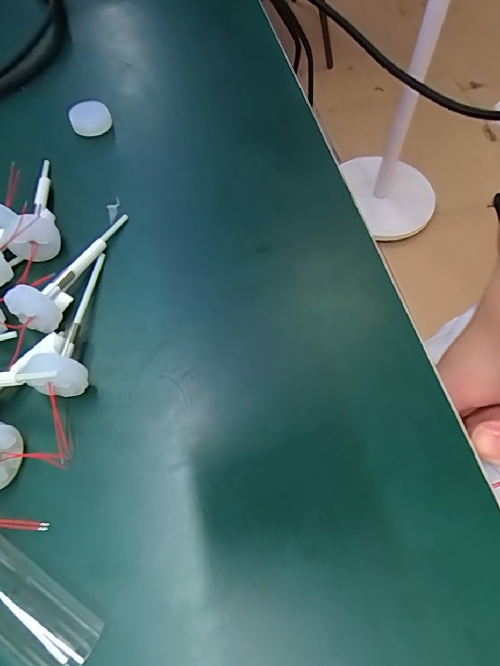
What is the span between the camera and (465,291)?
995mm

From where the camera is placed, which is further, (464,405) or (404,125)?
(404,125)

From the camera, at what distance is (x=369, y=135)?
1512 mm

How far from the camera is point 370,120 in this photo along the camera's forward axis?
1492mm

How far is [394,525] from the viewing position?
0.582m

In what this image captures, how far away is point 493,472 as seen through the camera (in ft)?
0.491

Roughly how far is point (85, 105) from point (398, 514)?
1.955 feet

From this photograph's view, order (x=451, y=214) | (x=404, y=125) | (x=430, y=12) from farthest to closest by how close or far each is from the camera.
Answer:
(x=451, y=214)
(x=404, y=125)
(x=430, y=12)

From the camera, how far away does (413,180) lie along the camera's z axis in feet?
3.914

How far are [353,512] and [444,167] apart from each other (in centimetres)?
96.1

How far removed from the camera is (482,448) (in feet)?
0.501

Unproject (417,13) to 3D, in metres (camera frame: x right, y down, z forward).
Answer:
(0.853, -1.631, 2.183)

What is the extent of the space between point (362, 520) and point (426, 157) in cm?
93.9

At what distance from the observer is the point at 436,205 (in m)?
1.188

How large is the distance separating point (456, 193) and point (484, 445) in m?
1.216

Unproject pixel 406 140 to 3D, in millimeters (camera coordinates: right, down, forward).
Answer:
(383, -471, 1050)

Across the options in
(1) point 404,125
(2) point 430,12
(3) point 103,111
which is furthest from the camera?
(1) point 404,125

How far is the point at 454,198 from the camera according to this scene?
118.5 cm

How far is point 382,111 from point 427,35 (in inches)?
28.16

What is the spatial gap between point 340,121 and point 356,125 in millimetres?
79

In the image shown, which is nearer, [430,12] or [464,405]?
[464,405]

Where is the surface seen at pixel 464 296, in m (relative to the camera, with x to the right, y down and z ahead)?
(0.496, -0.084, 0.991)

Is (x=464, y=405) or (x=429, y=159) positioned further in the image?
(x=429, y=159)
